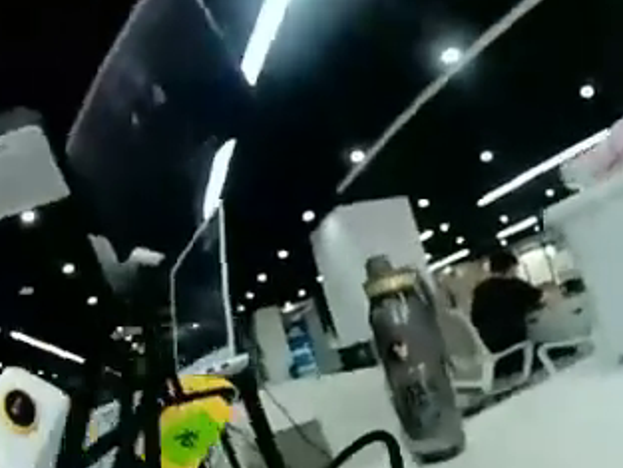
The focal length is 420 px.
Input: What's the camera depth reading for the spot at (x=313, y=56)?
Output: 2.99 m
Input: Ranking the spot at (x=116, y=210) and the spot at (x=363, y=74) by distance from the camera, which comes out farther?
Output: the spot at (x=363, y=74)
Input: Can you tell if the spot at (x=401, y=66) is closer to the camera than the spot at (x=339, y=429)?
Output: no
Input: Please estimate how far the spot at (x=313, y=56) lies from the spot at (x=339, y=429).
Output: 2.54 m
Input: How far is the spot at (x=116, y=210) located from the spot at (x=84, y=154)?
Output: 0.18 m
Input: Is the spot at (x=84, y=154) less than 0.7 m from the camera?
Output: no
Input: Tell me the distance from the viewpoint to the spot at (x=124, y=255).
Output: 0.97 m
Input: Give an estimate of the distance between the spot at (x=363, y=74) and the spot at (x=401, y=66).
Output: 0.31 m
